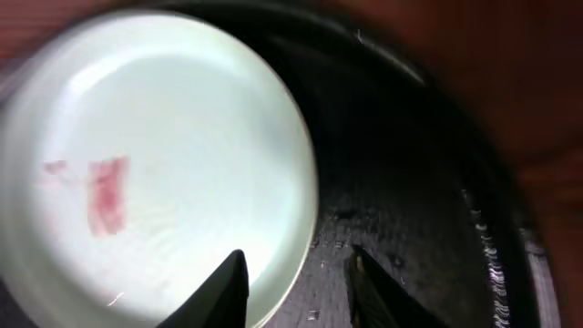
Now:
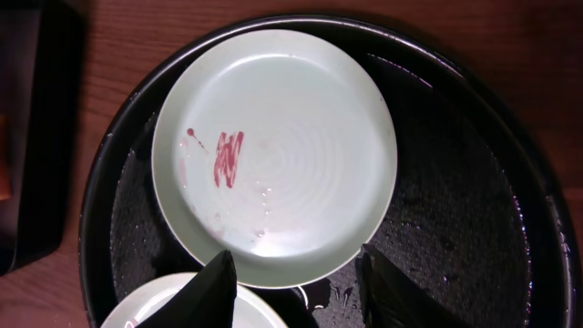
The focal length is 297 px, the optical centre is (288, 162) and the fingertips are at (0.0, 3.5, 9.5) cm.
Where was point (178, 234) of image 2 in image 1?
[51, 307]
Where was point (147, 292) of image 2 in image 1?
out of view
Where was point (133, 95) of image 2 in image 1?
out of view
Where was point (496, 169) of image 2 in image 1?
[440, 161]
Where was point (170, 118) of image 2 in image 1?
[13, 153]
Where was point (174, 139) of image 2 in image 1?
[26, 182]
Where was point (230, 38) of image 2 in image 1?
[85, 31]
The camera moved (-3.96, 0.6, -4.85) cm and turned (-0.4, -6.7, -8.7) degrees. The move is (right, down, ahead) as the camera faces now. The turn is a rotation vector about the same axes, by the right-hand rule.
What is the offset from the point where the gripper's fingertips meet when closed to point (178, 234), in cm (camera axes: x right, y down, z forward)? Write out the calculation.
In image 1: (51, 307)
Lens distortion: small
Corrected for the turn = (51, 307) rotated by (0.4, 6.7, 8.7) degrees = (87, 261)
Shift in x = 87 - 178 = -91 px
Pixels from centre = 87 - 288 = -201 px
Depth = (focal length * move right - pixels from centre * move ahead) / shift = (297 * (-3.96) - (-201) * (-4.85)) / (-91) = (-1176.12 - 974.85) / (-91) = -2150.97 / (-91) = 23.6 cm
Right of the camera = (x - centre x) * depth / focal length = (178 - 288) * 23.6 / 297 = -8.7 cm
Down from the camera = (y - centre y) * depth / focal length = (234 - 162) * 23.6 / 297 = 5.7 cm
Offset = (right, down, depth) - fingertips = (-8.7, 5.7, 23.6) - (0.0, 3.5, 9.5) = (-8.7, 2.2, 14.1) cm
Between the fingers? no
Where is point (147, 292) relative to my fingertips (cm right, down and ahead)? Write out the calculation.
In image 1: out of view, so can't triangulate
Depth by eye ≈ 22.3 cm
Right of the camera ≈ -10.8 cm
Down from the camera ≈ 9.8 cm
Offset = (right, down, depth) - fingertips = (-10.8, 9.8, 22.3) - (0.0, 3.5, 9.5) = (-10.8, 6.3, 12.8) cm
Between the fingers? no
